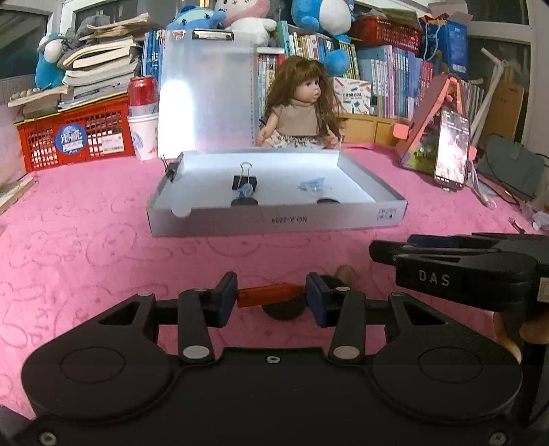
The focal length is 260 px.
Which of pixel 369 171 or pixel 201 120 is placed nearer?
pixel 369 171

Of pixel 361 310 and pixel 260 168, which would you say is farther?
pixel 260 168

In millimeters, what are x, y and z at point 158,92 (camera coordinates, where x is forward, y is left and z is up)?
(462, 244, 264)

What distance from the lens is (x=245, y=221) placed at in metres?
0.259

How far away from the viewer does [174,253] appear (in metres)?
0.235

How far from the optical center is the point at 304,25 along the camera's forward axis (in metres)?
0.536

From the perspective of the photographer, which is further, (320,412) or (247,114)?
(247,114)

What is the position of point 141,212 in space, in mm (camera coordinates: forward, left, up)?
(299, 168, 5)

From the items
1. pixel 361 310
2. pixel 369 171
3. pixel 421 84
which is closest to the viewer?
pixel 361 310

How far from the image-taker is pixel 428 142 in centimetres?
48.4

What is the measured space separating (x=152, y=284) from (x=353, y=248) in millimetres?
199

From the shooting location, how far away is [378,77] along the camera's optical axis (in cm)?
59.9

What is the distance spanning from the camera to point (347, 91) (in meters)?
0.602

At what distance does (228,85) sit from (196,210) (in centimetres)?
39.5

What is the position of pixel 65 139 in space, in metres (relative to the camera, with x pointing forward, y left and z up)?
(0.467, 0.526, 0.195)

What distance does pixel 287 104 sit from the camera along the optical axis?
1.739 feet

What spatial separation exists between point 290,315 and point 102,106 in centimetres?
58.4

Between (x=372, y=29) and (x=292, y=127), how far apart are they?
17.09 inches

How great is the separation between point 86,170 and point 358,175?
547 millimetres

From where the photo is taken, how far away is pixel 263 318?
17.8 centimetres

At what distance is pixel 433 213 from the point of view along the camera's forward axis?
1.125ft

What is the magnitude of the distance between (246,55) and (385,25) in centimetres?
43.7

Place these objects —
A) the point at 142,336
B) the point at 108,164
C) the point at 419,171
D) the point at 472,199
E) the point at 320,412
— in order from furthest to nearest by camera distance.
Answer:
the point at 419,171 → the point at 108,164 → the point at 472,199 → the point at 142,336 → the point at 320,412
